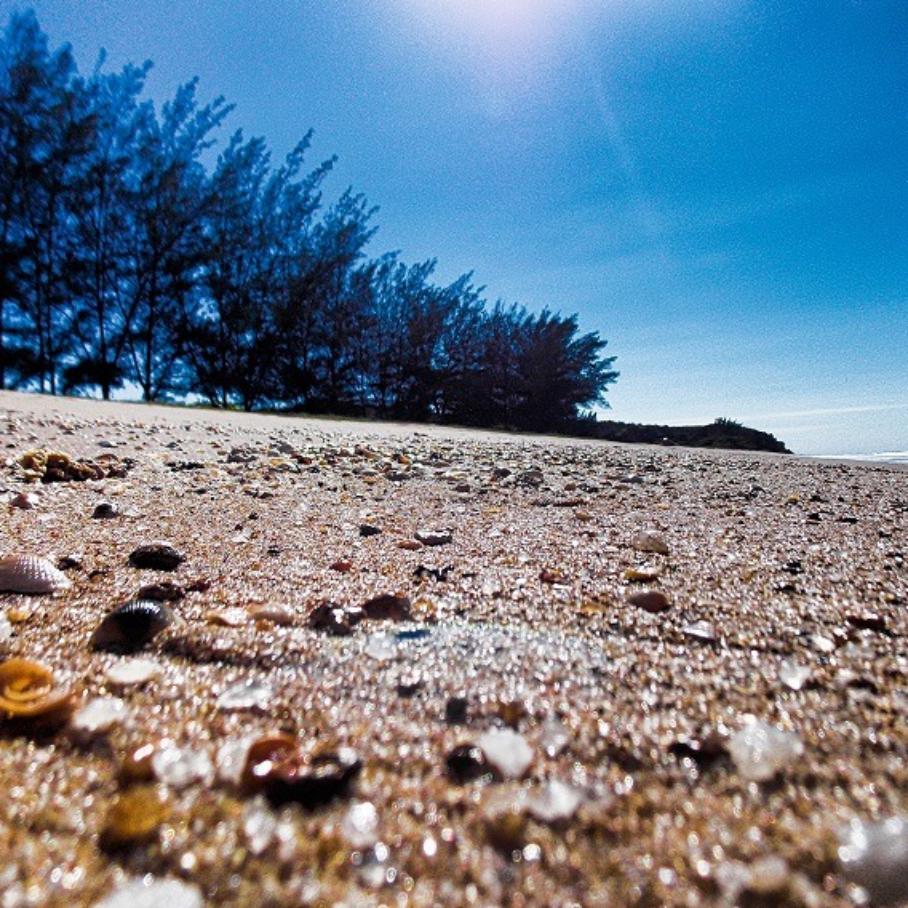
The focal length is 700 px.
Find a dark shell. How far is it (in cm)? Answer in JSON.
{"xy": [314, 779], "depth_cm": 7.5}
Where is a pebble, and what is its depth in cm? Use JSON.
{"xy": [888, 859], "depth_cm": 6.5}
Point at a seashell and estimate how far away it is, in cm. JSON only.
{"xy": [23, 576], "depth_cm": 14.2}
